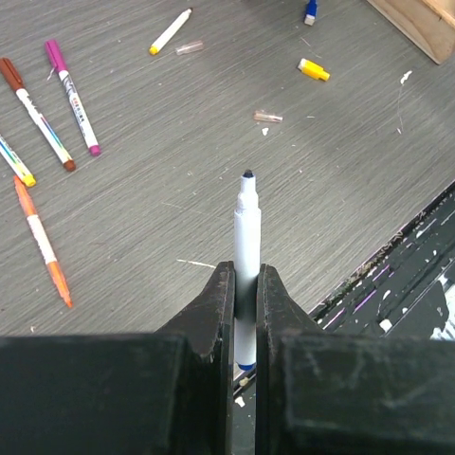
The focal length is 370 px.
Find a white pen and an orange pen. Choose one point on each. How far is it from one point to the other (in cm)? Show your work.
White pen: at (246, 213), depth ≈ 11.9 cm
Orange pen: at (34, 222), depth ≈ 34.2 cm
Difference in the image plane ≈ 19.8 cm
Depth difference = 34.2 − 11.9 = 22.3 cm
Straight-line distance = √(difference in the image plane² + depth difference²) = √(19.8² + 22.3²) = 29.8 cm
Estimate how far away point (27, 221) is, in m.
0.35
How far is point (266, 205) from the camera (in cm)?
41.0
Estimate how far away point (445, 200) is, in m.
0.47
